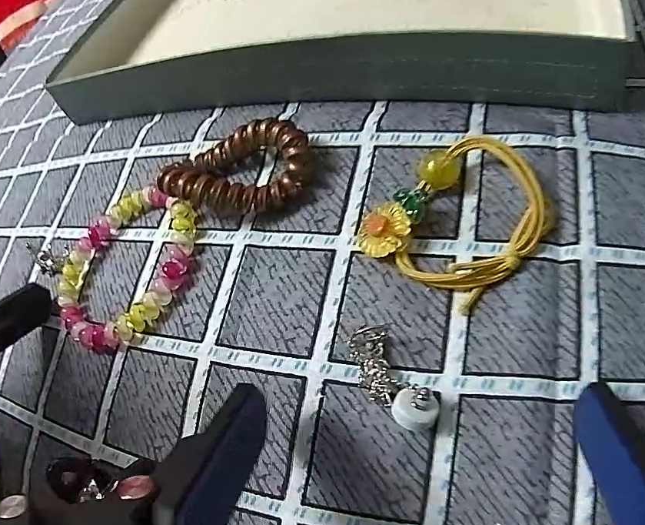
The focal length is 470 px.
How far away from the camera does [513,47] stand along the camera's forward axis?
0.139 m

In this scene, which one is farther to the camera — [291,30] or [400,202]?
[291,30]

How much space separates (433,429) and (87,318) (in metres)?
0.141

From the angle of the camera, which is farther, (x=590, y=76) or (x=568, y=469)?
(x=590, y=76)

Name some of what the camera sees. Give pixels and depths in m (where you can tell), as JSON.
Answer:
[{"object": "white disc", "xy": [414, 413], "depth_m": 0.116}, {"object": "brown coil band", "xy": [241, 172]}, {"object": "yellow cord bracelet", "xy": [471, 226]}, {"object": "grey tray", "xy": [356, 80], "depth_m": 0.175}]

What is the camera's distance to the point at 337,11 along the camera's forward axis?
222 millimetres

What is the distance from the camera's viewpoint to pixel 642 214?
0.127m

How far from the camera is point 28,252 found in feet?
0.699

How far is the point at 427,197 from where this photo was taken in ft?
0.507

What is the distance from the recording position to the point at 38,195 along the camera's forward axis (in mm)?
234

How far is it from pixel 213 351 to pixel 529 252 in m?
0.104

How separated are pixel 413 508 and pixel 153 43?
0.946ft

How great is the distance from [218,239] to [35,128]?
21.2 centimetres

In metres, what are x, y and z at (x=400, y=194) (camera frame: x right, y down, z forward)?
(0.024, -0.022, 0.149)

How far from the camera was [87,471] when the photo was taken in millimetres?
128

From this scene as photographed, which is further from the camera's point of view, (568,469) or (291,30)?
(291,30)

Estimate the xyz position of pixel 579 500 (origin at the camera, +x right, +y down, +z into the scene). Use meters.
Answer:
(0.063, 0.062, 0.097)

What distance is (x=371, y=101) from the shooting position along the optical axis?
0.184 meters
